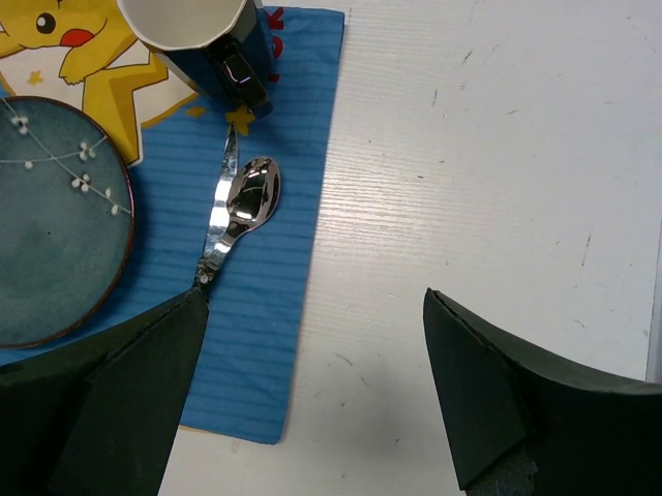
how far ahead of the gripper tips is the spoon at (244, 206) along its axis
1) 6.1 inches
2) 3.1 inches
1) 6.1 inches
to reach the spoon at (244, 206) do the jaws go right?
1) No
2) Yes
1) No
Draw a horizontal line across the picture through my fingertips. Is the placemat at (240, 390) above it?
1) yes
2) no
2) no
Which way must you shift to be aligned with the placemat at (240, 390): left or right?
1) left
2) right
1) left
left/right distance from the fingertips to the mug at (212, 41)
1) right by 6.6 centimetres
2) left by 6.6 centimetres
2) left by 6.6 centimetres
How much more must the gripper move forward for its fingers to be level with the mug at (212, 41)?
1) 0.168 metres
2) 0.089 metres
1) 0.168 metres
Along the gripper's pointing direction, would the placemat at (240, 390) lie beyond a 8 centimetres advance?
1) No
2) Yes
1) No
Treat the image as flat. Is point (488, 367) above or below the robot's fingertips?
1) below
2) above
1) below
